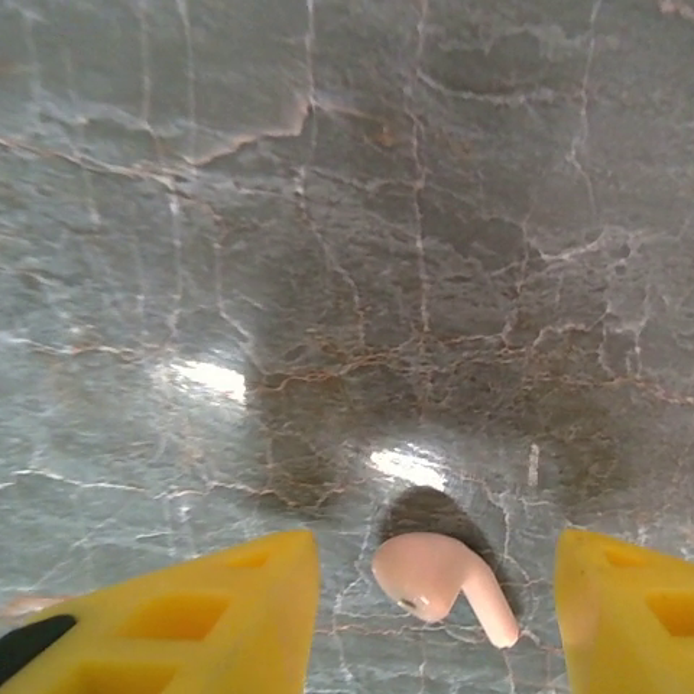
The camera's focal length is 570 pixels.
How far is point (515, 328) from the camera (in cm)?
8.8
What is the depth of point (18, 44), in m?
0.075
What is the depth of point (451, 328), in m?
0.088
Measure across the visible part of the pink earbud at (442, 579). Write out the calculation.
Real span ≈ 2.8 cm
Edges: (373, 555), (509, 604)
Span in pixels = √((509 - 373)² + (604 - 555)²) = 145 px
